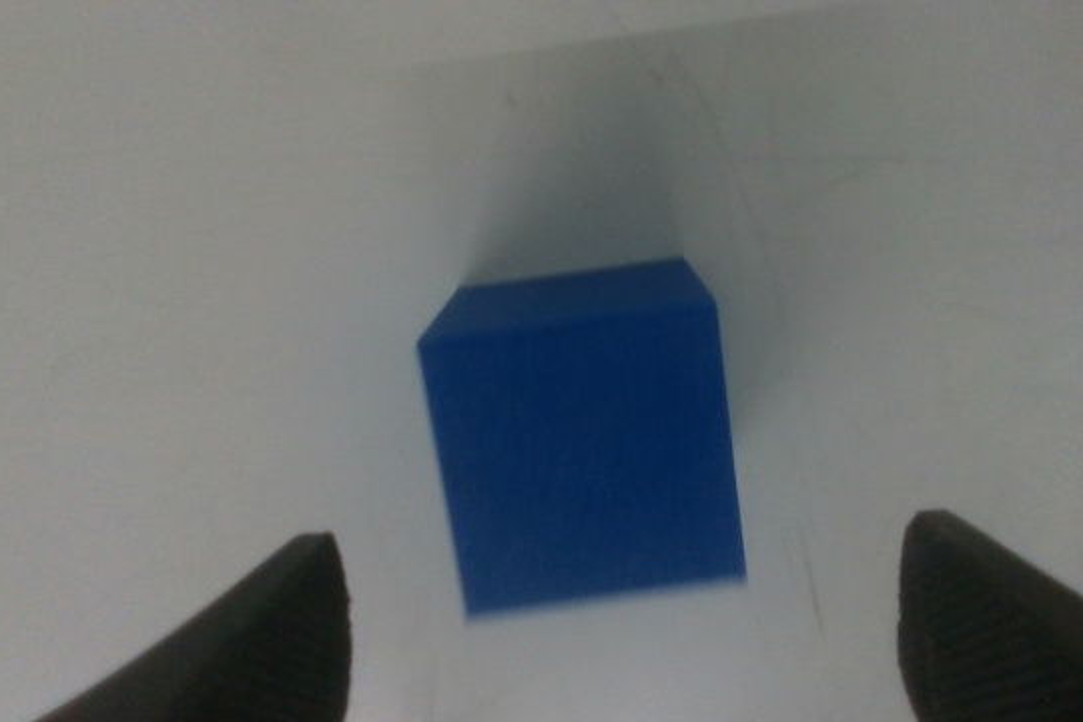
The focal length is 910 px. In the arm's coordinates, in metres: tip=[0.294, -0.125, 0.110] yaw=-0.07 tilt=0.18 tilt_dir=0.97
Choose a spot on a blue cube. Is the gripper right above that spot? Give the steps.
Blue cube: pixel (586, 442)
Spot straight below the gripper: (611, 517)
Gap right in the image ≈ -0.003 m
Gap up in the image ≈ 0.013 m
Image right, in the arm's axes = (cos(yaw), sin(yaw)) = (cos(-0.07), sin(-0.07)) = (0.998, -0.070)
Image up, in the arm's axes = (-sin(yaw), cos(yaw)) = (0.070, 0.998)
Move = gap right × image right + gap up × image up = -0.003 × (0.998, -0.070) + 0.013 × (0.070, 0.998) = (-0.002, 0.013) m
New position = tip + move = (0.294, -0.125) + (-0.002, 0.013) = (0.292, -0.112) m
Length of the move = √((-0.002)² + 0.013²) = 0.013 m
Lined up (within 0.02 m)? 0.013 < 0.02, so yes
